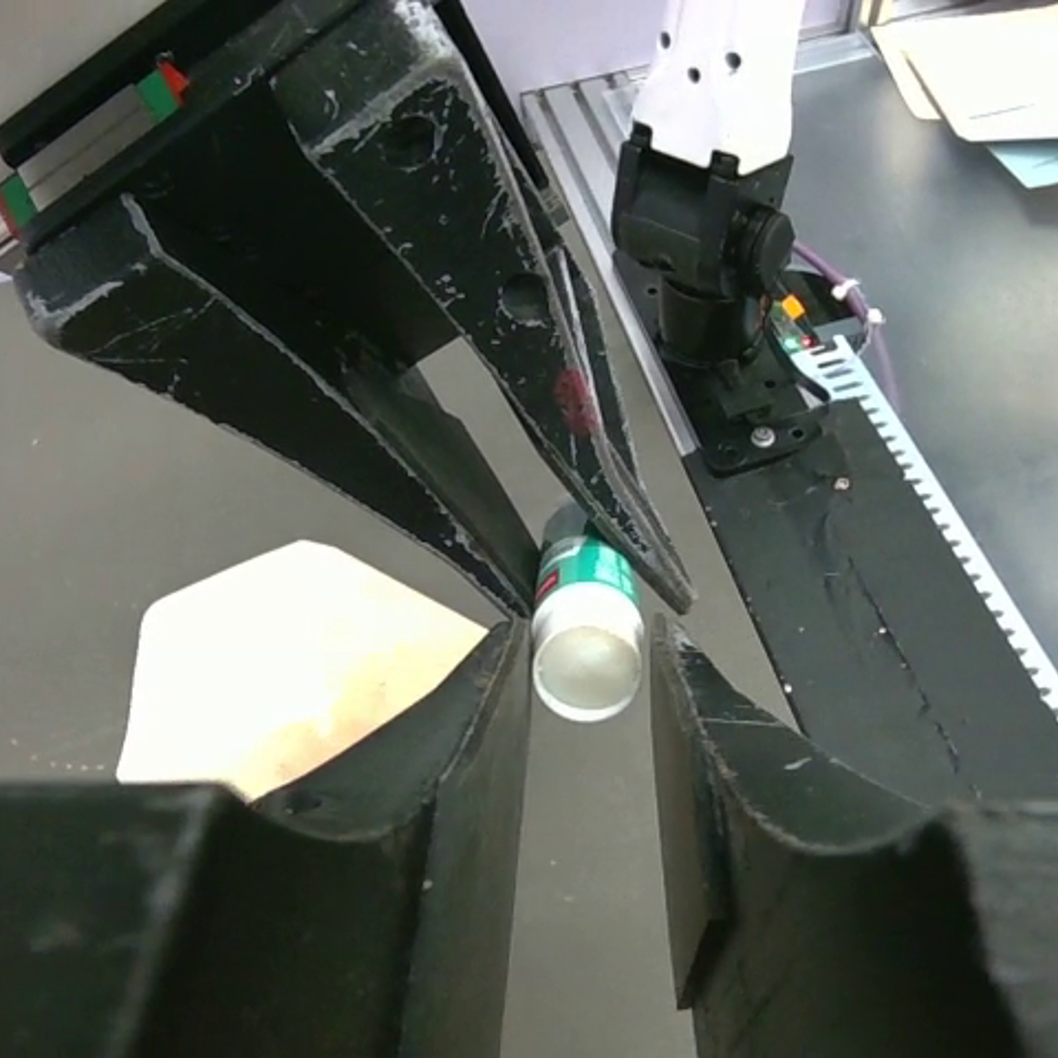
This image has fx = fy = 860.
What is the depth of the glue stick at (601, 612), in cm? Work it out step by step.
Physical size ≈ 1.8 cm
Edges: (534, 612), (640, 612)
Size in pixels = 640 - 534 = 106 px
Distance = focal length · physical size / size in pixels = 860 · 1.8 / 106 = 14.6 cm
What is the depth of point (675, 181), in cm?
41.8
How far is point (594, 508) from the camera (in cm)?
16.0
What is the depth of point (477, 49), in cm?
14.9
